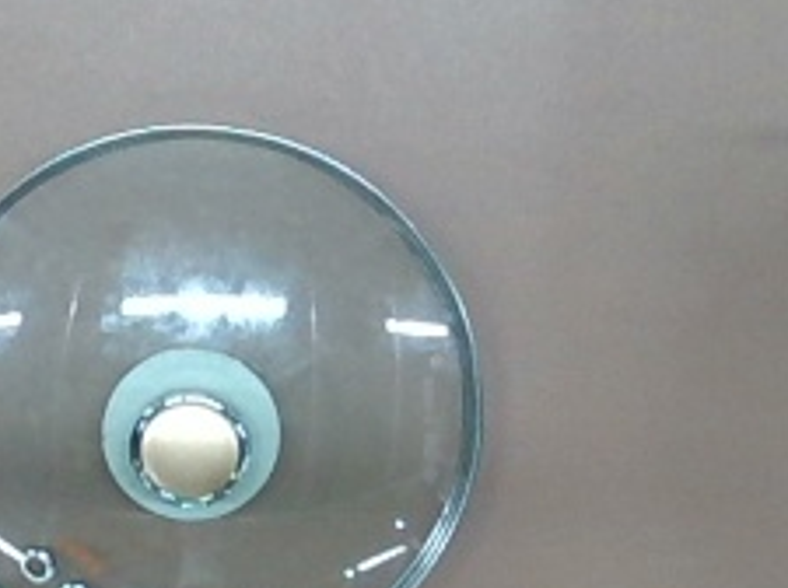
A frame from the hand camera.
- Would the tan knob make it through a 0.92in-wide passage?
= no
